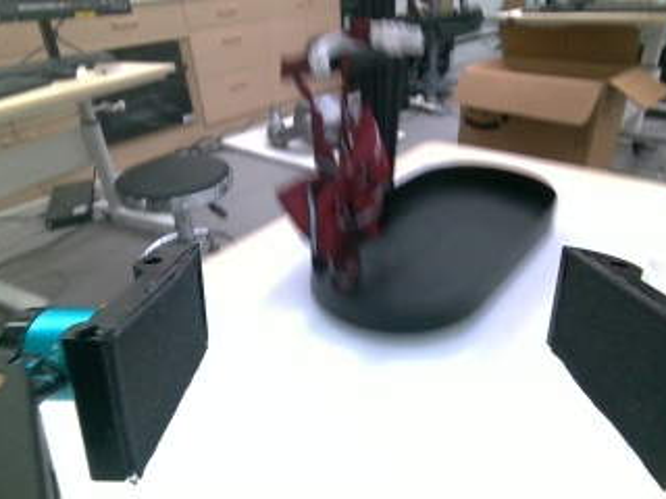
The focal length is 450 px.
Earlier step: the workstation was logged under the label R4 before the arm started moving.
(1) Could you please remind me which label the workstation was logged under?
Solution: The workstation was logged under the label R4.
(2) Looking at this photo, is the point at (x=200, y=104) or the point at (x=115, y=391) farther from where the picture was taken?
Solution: the point at (x=200, y=104)
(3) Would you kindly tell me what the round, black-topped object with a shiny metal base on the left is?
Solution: It is a stool with a round black seat.
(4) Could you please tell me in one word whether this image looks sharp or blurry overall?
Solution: Blurry
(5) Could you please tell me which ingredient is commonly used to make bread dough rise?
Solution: Yeast
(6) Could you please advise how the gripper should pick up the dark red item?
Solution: Close the jaws gently on a loose fold of it and lift slowly so that it doesn't snag.
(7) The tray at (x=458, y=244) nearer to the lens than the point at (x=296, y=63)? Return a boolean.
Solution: false
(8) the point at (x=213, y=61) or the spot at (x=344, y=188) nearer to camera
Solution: the spot at (x=344, y=188)
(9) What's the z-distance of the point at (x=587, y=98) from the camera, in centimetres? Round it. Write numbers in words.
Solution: one hundred forty-four centimetres
